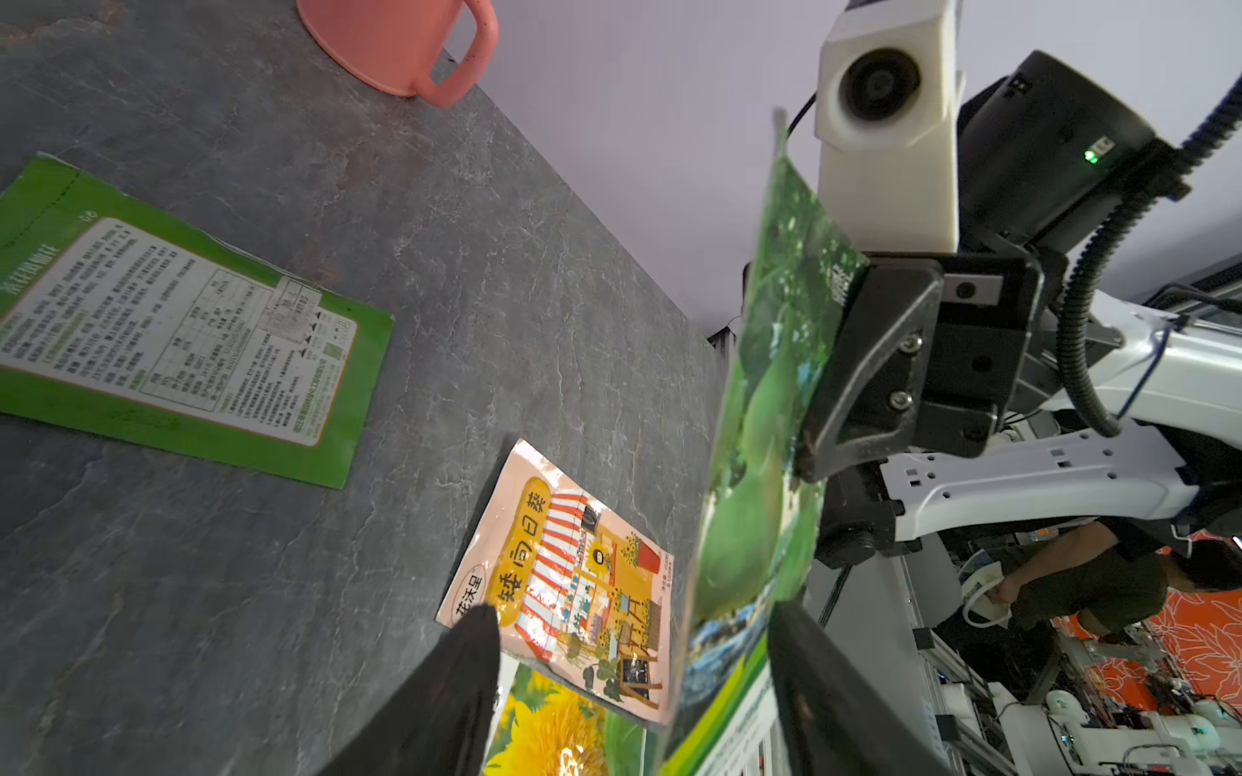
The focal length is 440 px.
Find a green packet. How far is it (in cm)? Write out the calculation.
Location: (170, 346)
Opposite edges: (141, 443), (205, 233)
Apparent size = √((205 - 141)² + (443 - 233)²) = 220 px
Real size ≈ 10.4 cm
Distance = focal length · real size / apparent size = 440 · 10.4 / 220 = 20.8 cm
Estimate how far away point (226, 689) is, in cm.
16.6
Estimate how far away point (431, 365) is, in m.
0.284
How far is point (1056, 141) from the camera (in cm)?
15.9
